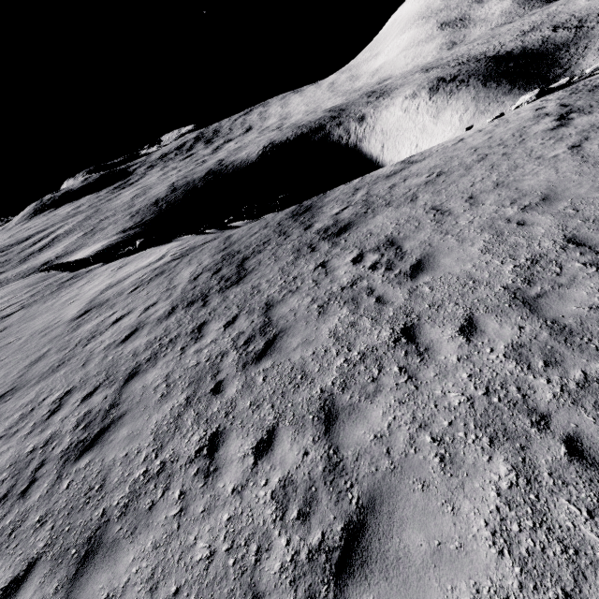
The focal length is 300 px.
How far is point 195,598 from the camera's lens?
11.8 ft

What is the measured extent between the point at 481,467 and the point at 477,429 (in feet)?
1.67

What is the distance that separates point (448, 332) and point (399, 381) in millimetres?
1388

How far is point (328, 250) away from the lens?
32.8 feet

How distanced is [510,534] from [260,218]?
17.6m

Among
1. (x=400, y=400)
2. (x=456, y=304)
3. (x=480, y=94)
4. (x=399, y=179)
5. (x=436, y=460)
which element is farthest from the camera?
(x=480, y=94)

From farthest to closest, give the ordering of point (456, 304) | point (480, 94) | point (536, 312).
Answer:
point (480, 94), point (456, 304), point (536, 312)

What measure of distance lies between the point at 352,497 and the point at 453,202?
912 centimetres

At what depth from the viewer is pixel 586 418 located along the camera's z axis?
145 inches

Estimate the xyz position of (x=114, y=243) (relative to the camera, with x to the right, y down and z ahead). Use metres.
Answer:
(-36.20, -10.91, 58.66)

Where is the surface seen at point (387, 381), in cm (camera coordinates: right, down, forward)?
(149, 140, 511)

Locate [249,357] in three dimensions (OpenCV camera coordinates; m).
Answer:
(-1.15, 1.33, 6.90)

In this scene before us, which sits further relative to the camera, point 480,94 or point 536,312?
point 480,94

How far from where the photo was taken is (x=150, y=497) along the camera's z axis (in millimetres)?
4883

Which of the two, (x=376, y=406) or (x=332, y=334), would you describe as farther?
(x=332, y=334)

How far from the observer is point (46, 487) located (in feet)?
19.1

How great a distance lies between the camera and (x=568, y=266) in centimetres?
578

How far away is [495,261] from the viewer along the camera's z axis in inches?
261

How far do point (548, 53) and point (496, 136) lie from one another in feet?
290

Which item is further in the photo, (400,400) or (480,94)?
(480,94)

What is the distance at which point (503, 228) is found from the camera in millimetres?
7516

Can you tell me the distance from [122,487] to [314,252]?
25.8ft

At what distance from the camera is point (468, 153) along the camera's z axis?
42.4 feet
